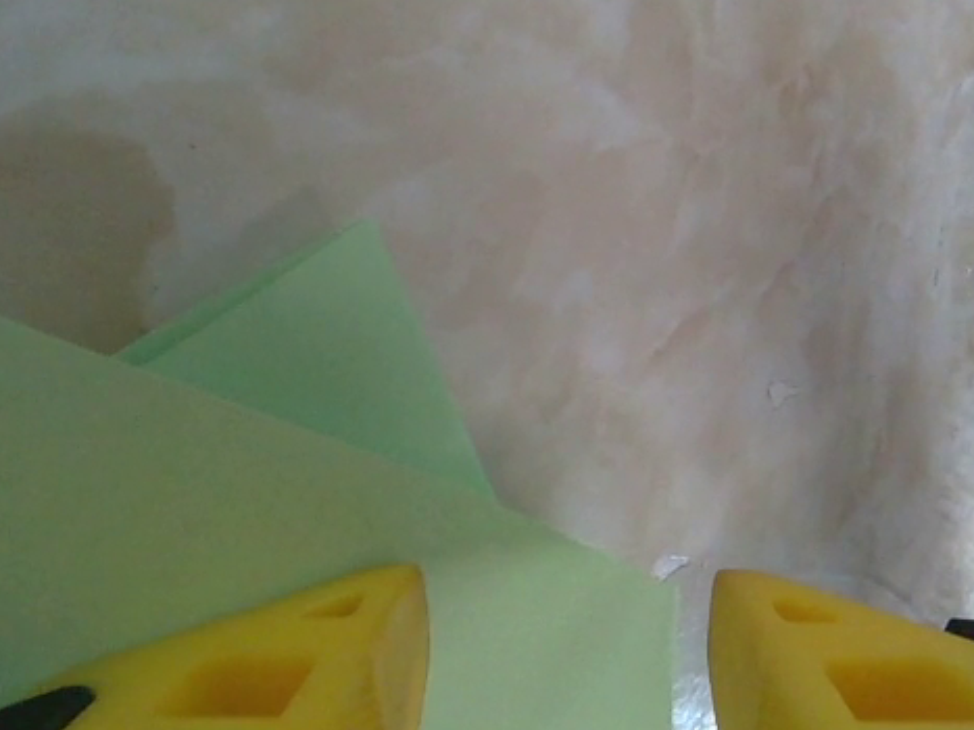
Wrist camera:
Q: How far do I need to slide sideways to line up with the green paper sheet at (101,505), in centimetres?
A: 4.0 centimetres left
